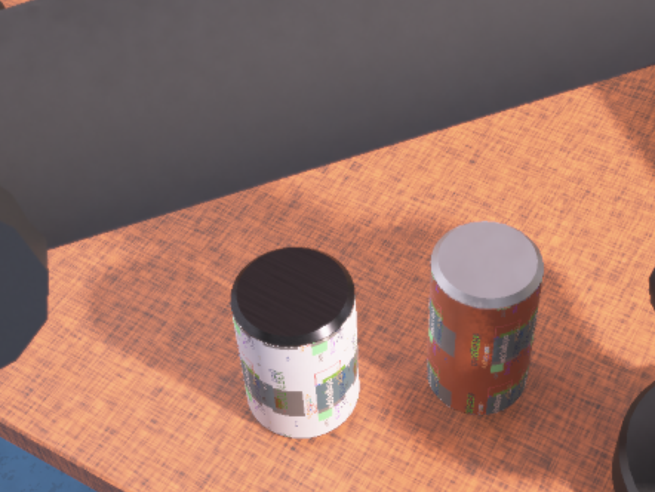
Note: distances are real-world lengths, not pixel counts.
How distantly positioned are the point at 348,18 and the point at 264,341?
0.34 m

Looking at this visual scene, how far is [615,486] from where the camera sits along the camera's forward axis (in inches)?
26.50

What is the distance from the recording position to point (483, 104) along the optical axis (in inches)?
13.62

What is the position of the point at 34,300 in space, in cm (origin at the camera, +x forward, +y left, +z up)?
(36.3, 9.5, -1.8)

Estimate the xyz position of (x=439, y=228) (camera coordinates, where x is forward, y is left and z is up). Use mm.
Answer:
(825, -83, 13)

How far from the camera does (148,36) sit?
332mm

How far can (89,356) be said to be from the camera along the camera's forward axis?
765 millimetres

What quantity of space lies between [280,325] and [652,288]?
20.7cm

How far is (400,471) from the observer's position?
69.8 centimetres

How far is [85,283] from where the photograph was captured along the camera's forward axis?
0.81 metres

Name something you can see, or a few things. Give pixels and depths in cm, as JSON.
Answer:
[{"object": "can", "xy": [482, 316], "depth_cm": 63.6}]

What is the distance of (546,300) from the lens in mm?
778

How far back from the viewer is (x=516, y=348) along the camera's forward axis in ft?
2.19
